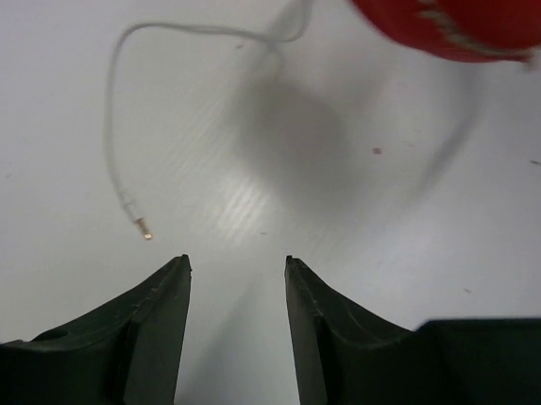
the red headphones seen at (x=459, y=26) distance (gripper tips) ... 0.109 metres.
